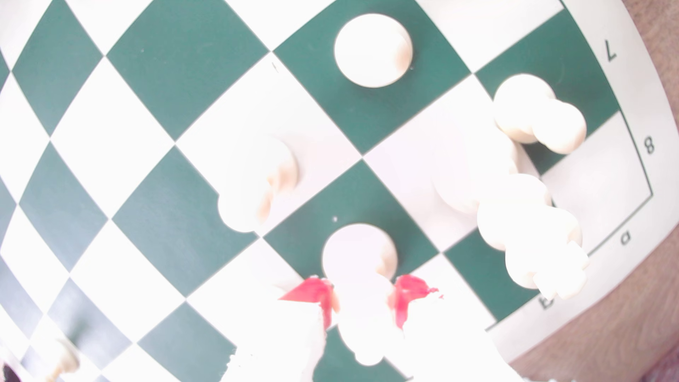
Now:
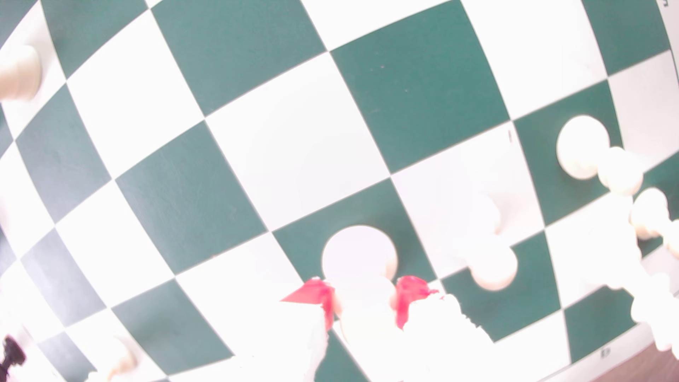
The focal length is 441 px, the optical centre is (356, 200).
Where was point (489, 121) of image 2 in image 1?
[247, 60]
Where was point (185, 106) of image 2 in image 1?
[39, 133]
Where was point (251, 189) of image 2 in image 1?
[87, 185]
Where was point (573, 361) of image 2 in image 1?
[499, 318]
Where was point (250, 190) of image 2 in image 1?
[87, 186]
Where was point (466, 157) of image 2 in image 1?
[236, 103]
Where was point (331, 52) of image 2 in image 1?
[107, 55]
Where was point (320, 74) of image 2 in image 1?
[104, 75]
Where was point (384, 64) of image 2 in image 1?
[144, 48]
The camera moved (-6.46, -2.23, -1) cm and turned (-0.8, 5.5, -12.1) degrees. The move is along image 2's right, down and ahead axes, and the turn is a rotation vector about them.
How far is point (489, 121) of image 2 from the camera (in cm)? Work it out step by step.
In image 1: (247, 60)
Lens distortion: too large to triangulate
Estimated depth: about 11.0 cm
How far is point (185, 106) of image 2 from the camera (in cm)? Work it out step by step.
In image 1: (39, 133)
Lens distortion: too large to triangulate
Estimated depth: about 10.5 cm
